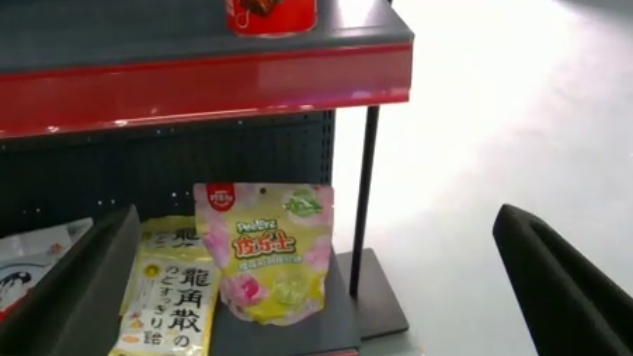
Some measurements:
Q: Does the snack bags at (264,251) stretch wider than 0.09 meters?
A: yes
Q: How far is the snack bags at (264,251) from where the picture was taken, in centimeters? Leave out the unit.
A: 58.8
